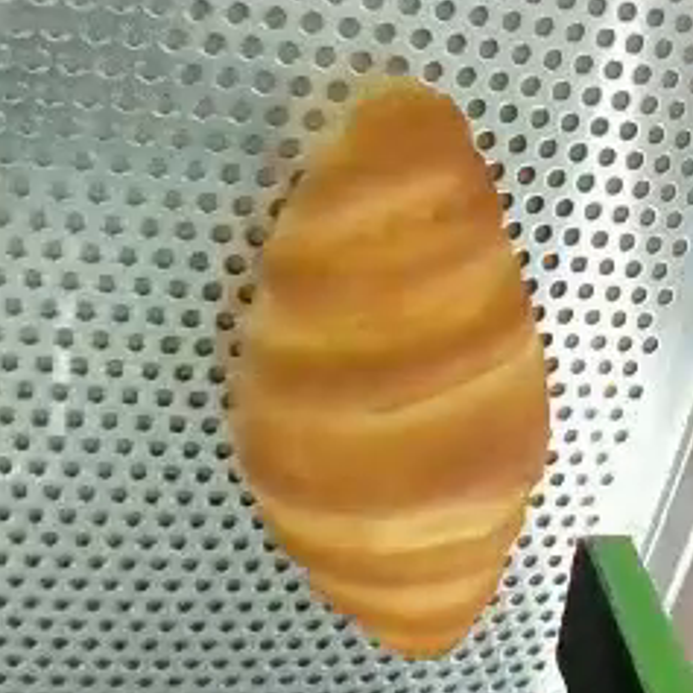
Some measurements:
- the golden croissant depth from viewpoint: 21 centimeters
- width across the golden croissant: 7 centimeters
